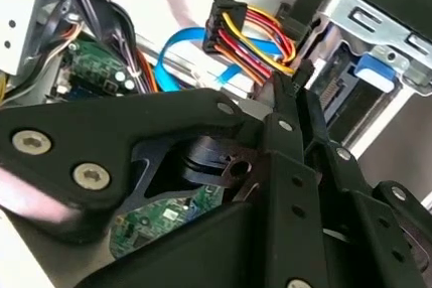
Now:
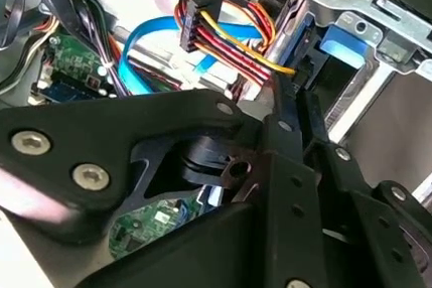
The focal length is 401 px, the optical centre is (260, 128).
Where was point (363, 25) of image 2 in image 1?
[392, 55]
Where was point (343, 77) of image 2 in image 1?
[372, 97]
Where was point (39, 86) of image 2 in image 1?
[59, 90]
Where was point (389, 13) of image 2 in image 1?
[419, 48]
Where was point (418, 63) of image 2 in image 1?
out of view
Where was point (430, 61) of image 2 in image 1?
out of view
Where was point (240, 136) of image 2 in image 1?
on the gripper
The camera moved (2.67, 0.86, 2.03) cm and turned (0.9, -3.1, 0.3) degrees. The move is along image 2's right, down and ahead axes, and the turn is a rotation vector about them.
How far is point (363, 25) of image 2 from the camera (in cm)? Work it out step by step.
Match in image 1: (392, 55)
Lens distortion: small
Without the rotation = (392, 55) rotated by (-0.9, 3.1, -0.3) degrees = (416, 59)
Disparity in x = 416 − 363 = 53 px
Pixels from centre = 416 − 260 = 156 px
Depth = (focal length × move right − pixels from centre × move ahead) ÷ disparity = (401 × 2.67 − 156 × 2.03) ÷ 53 = (1070.67 − 316.68) ÷ 53 = 753.99 ÷ 53 = 14.2 cm
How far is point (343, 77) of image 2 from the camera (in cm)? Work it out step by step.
Match in image 1: (372, 97)
Lens distortion: small
Without the rotation = (372, 97) rotated by (-0.9, 3.1, -0.3) degrees = (395, 102)
Disparity in x = 395 − 343 = 52 px
Pixels from centre = 395 − 260 = 135 px
Depth = (focal length × move right − pixels from centre × move ahead) ÷ disparity = (401 × 2.67 − 135 × 2.03) ÷ 52 = (1070.67 − 274.05) ÷ 52 = 796.62 ÷ 52 = 15.3 cm
